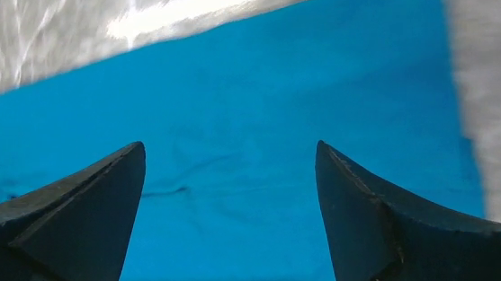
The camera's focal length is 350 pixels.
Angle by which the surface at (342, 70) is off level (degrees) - 1 deg
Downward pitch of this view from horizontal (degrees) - 63 deg
